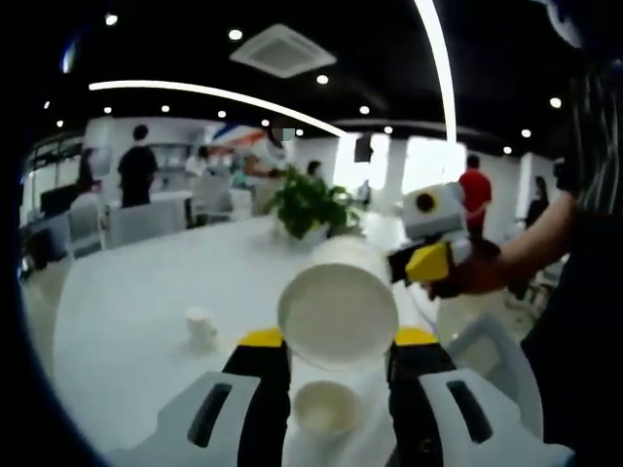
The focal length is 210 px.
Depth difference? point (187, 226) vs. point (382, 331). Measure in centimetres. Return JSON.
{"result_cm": 229.5}
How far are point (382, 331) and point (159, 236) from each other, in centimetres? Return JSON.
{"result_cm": 121.1}
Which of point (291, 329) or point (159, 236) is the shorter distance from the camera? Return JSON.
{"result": "point (291, 329)"}
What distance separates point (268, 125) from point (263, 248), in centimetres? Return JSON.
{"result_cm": 587.1}
